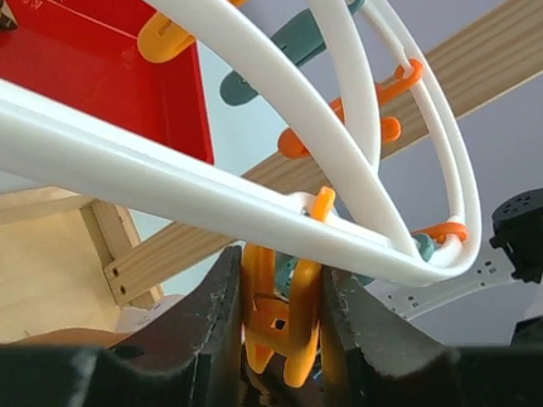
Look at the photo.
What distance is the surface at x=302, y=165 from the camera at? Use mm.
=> Approximately 395 mm.
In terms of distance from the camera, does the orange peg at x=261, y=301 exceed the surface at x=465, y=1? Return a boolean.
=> false
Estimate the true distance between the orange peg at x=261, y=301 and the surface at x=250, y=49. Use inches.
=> ~2.5 in
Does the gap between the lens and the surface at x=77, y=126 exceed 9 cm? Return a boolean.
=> false
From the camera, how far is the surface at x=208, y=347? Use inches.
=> Around 3.2 in.
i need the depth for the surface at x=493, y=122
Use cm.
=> Roughly 81.7 cm.
